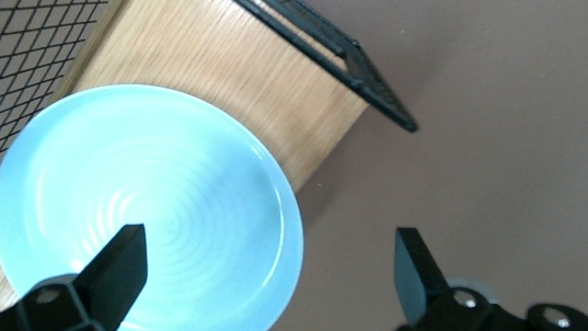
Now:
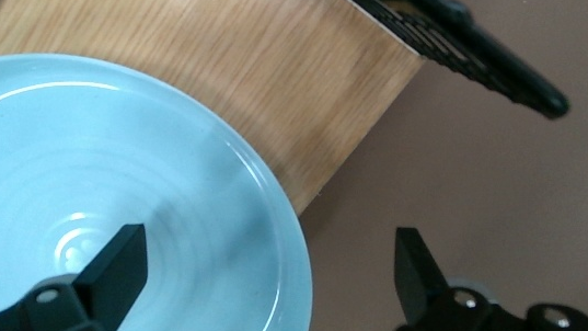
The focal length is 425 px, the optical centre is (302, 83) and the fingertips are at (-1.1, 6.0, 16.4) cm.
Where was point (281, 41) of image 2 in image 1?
[283, 75]
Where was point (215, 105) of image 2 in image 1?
[239, 116]
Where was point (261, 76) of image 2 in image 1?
[270, 97]
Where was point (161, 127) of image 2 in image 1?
[204, 131]
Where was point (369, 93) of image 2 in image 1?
[343, 110]
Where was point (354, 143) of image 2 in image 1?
[333, 143]
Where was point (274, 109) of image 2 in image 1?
[279, 119]
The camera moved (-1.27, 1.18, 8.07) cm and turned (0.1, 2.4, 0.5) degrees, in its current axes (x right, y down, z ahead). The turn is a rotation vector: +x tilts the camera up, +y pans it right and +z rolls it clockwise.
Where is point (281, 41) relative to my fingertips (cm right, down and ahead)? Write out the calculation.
Same point in image 1: (283, 75)
Lens distortion: small
Without the rotation = (283, 75) rotated by (-0.1, -2.4, -0.5) degrees = (265, 76)
Shift in y = 76 - 41 = 35 px
Pixels from centre = 76 - 83 = -7 px
Depth = (focal length * move down - pixels from centre * move ahead) / shift = (425 * 1.18 - (-7) * 8.07) / 35 = (501.5 - (-56.49)) / 35 = 557.99 / 35 = 15.9 cm
Right of the camera = (x - centre x) * depth / focal length = (281 - 302) * 15.9 / 425 = -0.8 cm
Down from the camera = (y - centre y) * depth / focal length = (41 - 83) * 15.9 / 425 = -1.6 cm
From the fingertips = (right, down, depth) - fingertips = (-0.8, -1.6, 15.9) - (-1.1, 6.0, 16.4) = (0.3, -7.6, -0.5) cm
Between the fingers? no
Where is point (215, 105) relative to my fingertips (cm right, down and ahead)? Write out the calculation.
Same point in image 1: (239, 116)
Lens distortion: small, but there's too little parallax to triangulate reliably
Estimated depth: about 16.7 cm
Right of the camera = (x - centre x) * depth / focal length = (215 - 302) * 16.7 / 425 = -3.4 cm
Down from the camera = (y - centre y) * depth / focal length = (105 - 83) * 16.7 / 425 = 0.9 cm
From the fingertips = (right, down, depth) - fingertips = (-3.4, 0.9, 16.7) - (-1.1, 6.0, 16.4) = (-2.3, -5.1, 0.3) cm
Between the fingers? no
